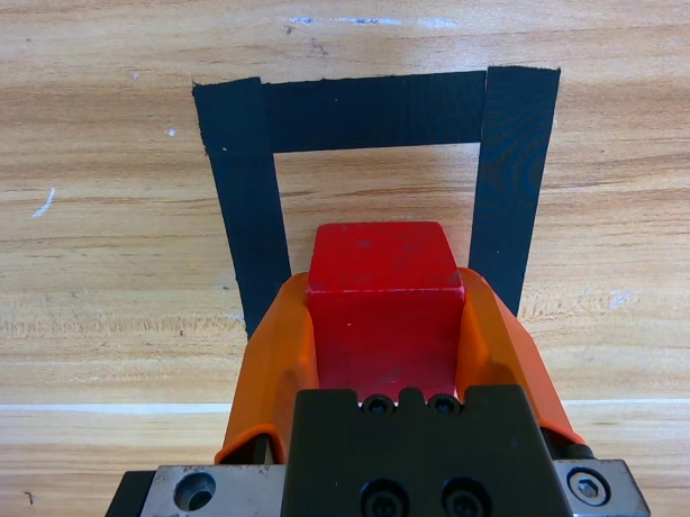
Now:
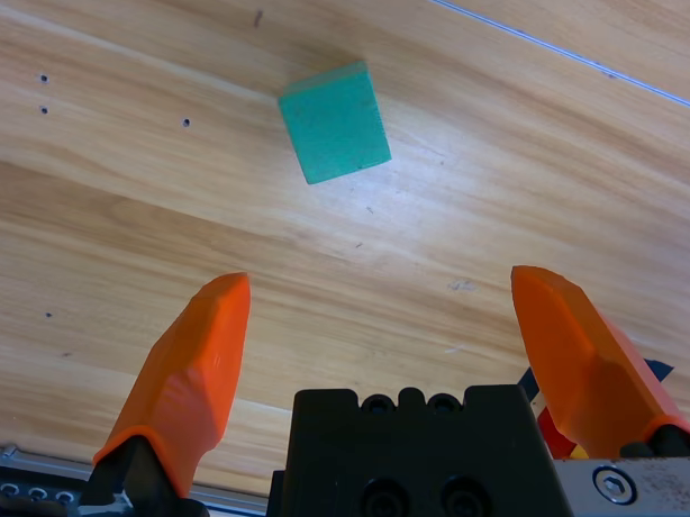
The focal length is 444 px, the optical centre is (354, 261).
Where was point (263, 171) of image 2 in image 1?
out of view
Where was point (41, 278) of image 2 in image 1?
out of view
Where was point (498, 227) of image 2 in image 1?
out of view
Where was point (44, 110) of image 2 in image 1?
out of view
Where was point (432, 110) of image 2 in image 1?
out of view
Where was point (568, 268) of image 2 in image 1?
out of view
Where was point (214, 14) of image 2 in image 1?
out of view
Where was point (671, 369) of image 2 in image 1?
[556, 77]
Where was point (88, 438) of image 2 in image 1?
out of view
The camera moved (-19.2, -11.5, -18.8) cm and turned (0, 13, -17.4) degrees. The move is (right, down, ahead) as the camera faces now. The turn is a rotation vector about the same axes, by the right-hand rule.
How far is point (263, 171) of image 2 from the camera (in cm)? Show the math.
In image 1: out of view, so can't triangulate
Estimated depth ≈ 24.1 cm
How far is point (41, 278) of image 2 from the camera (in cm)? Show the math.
In image 1: out of view, so can't triangulate
Estimated depth ≈ 27.4 cm
